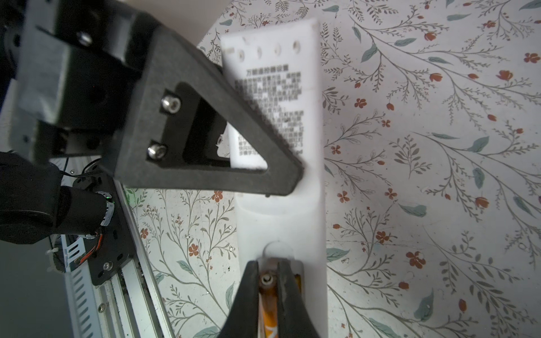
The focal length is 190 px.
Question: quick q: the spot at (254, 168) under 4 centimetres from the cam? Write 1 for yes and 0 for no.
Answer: 0

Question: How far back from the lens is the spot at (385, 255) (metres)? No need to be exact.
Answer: It's roughly 0.21 metres from the lens.

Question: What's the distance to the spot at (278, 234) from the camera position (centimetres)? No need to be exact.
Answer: 10 centimetres from the camera.

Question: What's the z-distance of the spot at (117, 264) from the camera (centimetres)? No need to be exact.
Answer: Approximately 28 centimetres.

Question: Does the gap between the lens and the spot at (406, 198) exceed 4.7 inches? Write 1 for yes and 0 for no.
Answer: 1

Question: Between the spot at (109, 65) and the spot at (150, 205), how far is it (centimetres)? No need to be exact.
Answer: I'd say 29 centimetres.

